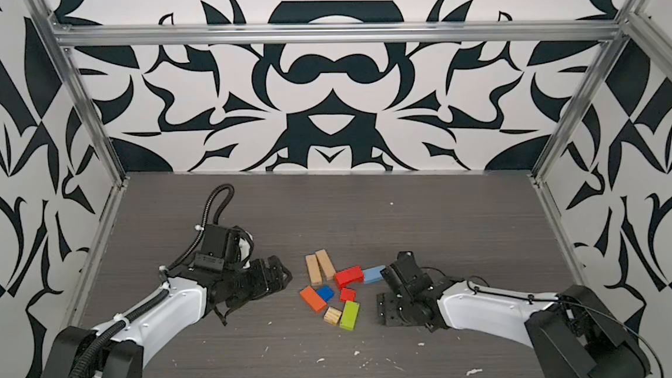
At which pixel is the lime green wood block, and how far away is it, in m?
(350, 311), 0.956 m
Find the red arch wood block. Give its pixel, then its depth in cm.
(350, 276), 99.9 cm
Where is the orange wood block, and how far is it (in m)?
(307, 293), 0.995 m
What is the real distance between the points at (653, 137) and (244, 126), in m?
0.900
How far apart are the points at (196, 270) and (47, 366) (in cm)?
24.8
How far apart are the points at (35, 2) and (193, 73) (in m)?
0.326
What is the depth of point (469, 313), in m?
0.633
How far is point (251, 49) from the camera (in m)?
1.001
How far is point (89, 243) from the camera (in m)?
1.149
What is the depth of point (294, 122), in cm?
115.3
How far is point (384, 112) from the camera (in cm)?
113.5
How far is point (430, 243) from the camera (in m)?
1.105
